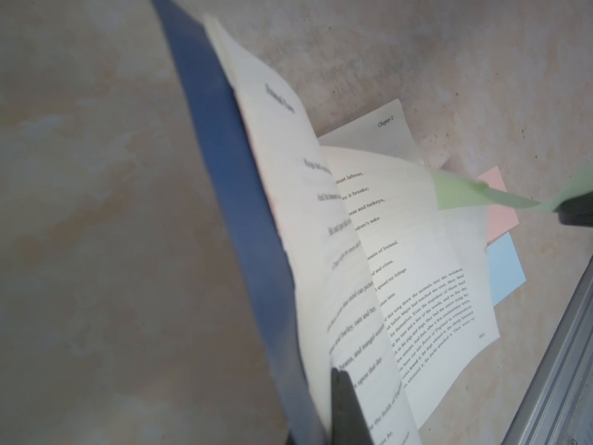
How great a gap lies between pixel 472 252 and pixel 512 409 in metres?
0.151

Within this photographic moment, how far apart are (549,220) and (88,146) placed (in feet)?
1.373

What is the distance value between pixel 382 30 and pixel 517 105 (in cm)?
19.0

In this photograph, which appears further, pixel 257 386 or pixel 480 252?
pixel 480 252

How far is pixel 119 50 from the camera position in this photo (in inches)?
5.28

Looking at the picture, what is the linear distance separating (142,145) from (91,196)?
3.2cm

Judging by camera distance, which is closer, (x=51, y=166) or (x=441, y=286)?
(x=51, y=166)

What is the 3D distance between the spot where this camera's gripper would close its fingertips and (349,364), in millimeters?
16

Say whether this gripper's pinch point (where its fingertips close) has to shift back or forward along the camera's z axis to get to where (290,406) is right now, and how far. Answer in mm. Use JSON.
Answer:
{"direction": "back", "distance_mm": 32}

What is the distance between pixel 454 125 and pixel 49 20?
27.7cm

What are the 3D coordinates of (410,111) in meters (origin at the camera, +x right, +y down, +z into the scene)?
(0.095, -0.086, 0.201)

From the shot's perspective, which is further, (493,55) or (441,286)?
(493,55)

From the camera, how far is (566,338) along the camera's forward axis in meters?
0.256

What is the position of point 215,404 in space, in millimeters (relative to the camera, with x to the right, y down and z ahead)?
(-43, 92, 136)

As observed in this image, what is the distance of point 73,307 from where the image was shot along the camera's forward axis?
4.72 inches

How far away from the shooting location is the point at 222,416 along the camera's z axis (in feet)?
0.448

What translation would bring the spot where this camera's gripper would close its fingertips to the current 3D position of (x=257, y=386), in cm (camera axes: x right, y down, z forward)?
(-2.9, 3.7, 5.0)

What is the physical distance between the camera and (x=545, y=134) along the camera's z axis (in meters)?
0.280

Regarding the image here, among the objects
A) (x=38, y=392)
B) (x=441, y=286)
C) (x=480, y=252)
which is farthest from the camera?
(x=480, y=252)

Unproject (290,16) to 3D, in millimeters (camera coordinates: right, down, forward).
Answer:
(-3, -130, 170)

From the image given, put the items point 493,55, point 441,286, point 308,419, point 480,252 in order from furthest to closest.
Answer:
1. point 493,55
2. point 480,252
3. point 441,286
4. point 308,419

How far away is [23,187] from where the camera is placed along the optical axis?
0.118 m

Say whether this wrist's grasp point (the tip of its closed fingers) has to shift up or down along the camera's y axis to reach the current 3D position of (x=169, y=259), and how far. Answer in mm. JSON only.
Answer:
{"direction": "up", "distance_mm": 34}

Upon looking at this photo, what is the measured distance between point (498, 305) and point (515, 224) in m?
0.083

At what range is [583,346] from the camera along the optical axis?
267 mm

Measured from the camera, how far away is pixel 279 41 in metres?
0.165

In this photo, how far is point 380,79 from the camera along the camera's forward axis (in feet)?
0.633
